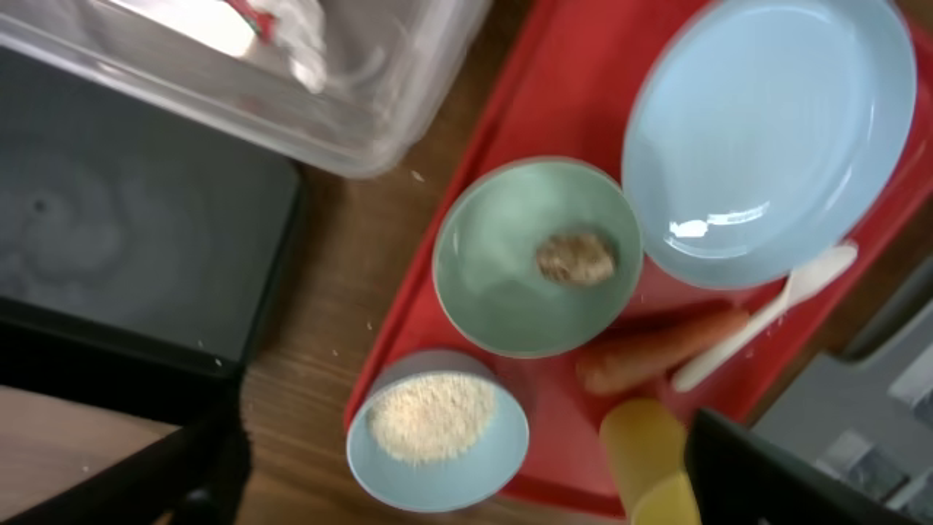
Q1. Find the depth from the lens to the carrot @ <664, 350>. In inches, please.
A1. Roughly 12.7 in.

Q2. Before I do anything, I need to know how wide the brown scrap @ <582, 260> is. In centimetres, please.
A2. Roughly 3.1 cm.

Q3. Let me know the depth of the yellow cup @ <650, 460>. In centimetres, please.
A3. Roughly 31.4 cm.

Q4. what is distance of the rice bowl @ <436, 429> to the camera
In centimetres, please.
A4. Roughly 34.5 cm.

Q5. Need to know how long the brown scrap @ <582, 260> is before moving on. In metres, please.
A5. Roughly 0.046 m.

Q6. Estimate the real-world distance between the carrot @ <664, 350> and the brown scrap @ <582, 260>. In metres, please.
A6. Roughly 0.100 m.

